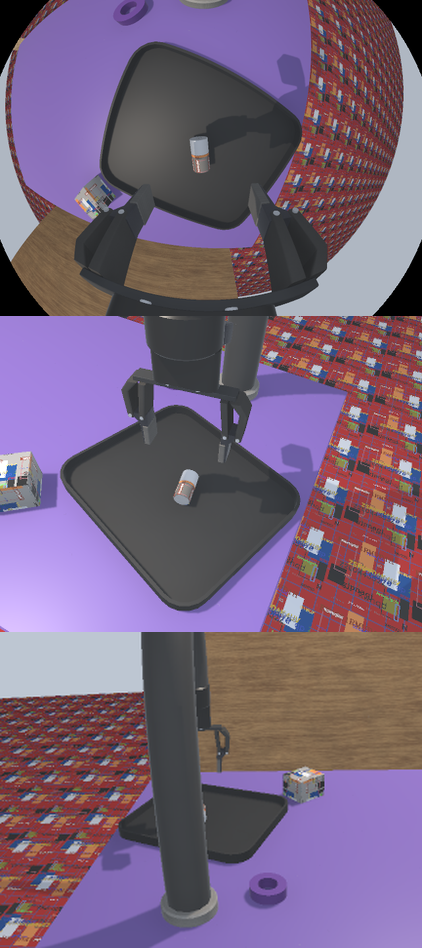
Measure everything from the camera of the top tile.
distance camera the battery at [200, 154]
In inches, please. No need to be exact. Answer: 8
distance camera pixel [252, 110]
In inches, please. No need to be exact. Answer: 8
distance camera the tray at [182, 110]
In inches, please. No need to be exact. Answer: 8
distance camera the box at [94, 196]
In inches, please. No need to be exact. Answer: 8
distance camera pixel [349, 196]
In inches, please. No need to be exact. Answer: 52
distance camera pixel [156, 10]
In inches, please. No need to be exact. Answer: 5
